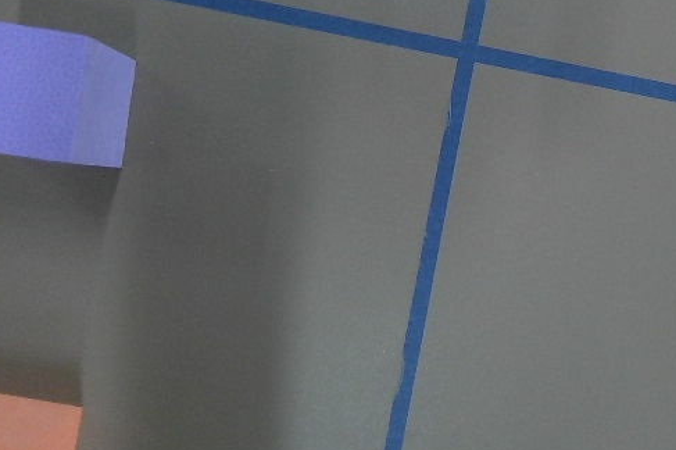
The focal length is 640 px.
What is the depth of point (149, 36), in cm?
36.0
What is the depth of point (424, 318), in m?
0.378
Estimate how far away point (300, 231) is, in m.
0.371
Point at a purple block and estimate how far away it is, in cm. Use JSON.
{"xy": [56, 85], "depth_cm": 30.0}
